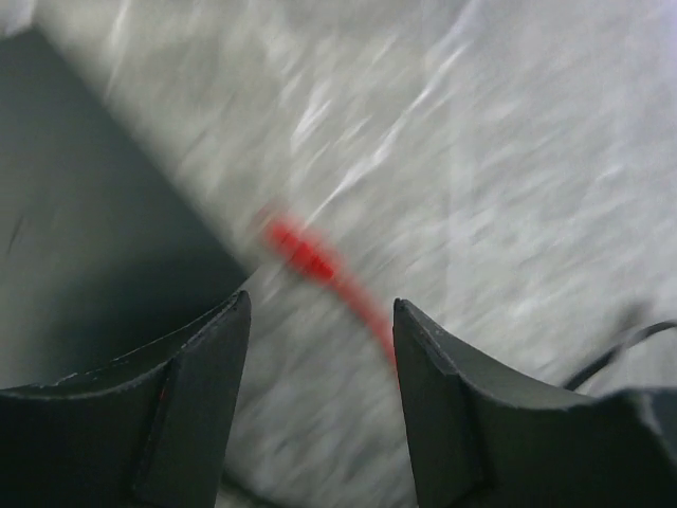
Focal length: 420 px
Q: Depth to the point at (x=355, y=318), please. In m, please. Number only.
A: 0.195
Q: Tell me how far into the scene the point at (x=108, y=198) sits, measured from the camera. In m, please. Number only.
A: 0.141
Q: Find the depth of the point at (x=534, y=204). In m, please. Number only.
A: 0.281
